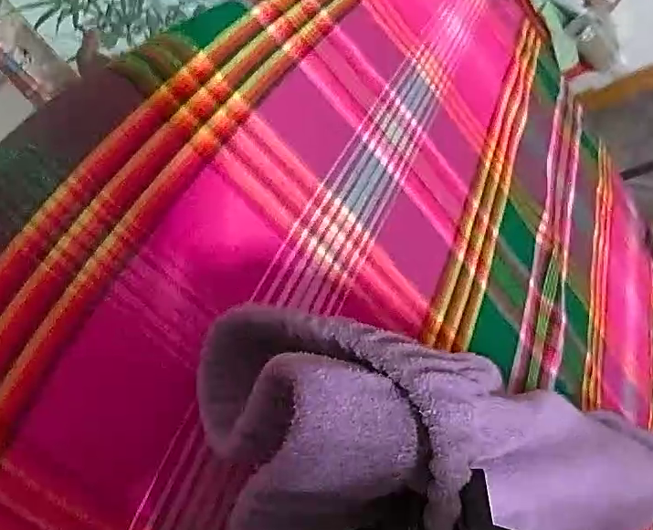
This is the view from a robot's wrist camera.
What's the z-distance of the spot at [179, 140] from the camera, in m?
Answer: approx. 0.182 m
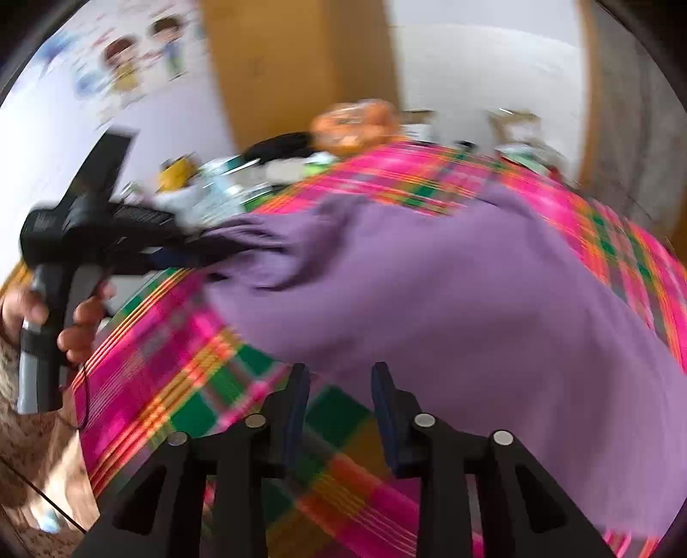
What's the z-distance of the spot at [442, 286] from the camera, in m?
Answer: approx. 0.171 m
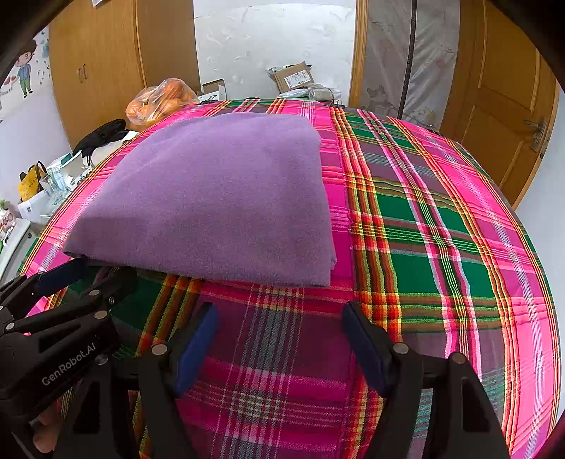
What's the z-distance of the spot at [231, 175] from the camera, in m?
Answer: approx. 0.144 m
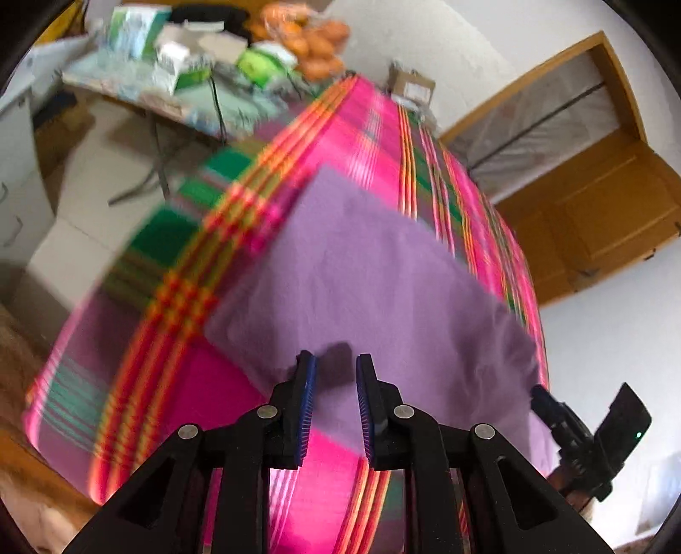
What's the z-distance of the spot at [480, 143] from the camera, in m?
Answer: approx. 1.411 m
